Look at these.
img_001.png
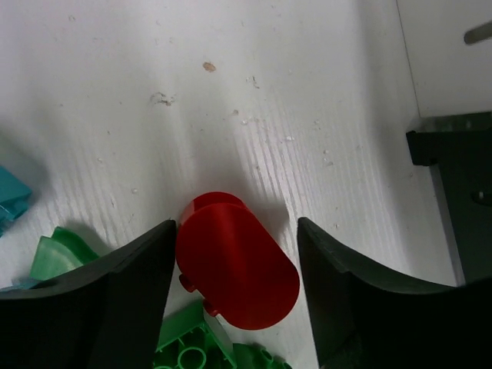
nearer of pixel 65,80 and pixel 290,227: Pixel 65,80
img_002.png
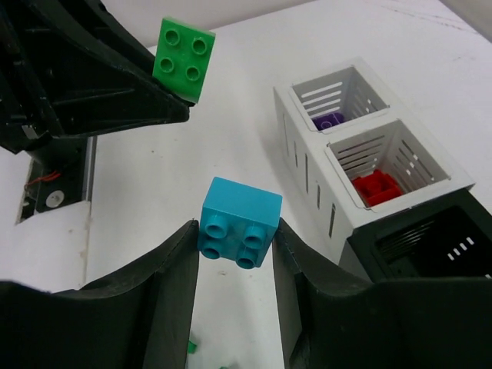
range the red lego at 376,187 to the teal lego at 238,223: 225 mm
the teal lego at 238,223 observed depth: 123 mm
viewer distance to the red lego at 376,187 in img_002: 304 mm
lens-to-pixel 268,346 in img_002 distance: 320 mm
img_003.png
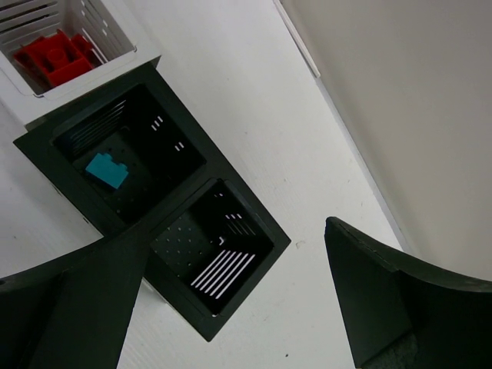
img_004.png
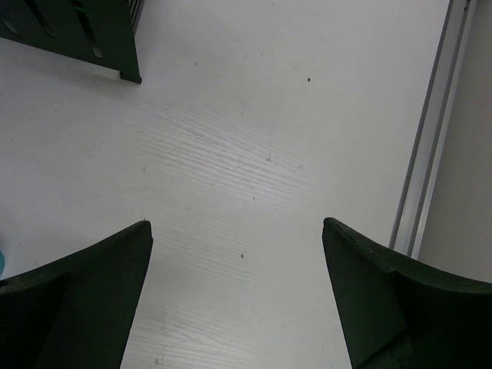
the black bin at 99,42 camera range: 227 mm
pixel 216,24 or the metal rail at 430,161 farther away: The metal rail at 430,161
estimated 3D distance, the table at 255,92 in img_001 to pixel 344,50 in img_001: 52 mm
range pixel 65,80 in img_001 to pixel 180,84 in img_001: 50 mm
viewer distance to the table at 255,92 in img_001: 151 mm
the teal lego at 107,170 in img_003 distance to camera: 270 mm
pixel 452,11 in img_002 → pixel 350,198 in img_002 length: 565 mm
